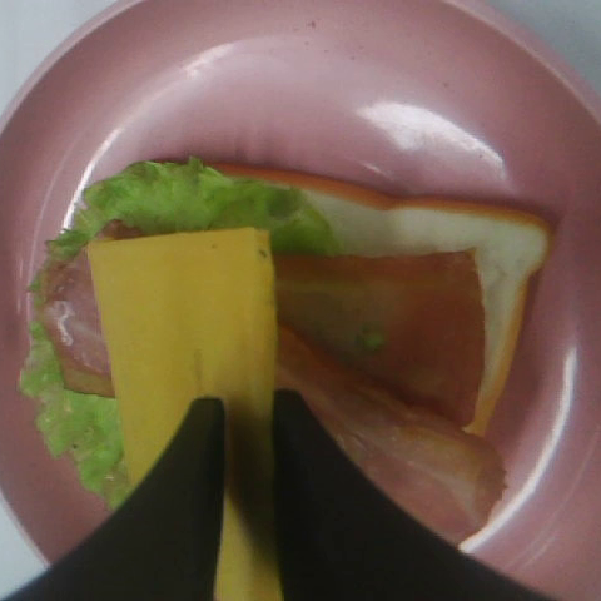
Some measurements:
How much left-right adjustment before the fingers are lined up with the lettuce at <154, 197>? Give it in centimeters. left 2.1 centimetres
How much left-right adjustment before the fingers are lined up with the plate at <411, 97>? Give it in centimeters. right 4.8 centimetres
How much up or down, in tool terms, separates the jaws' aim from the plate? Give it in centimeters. up 5.7 centimetres
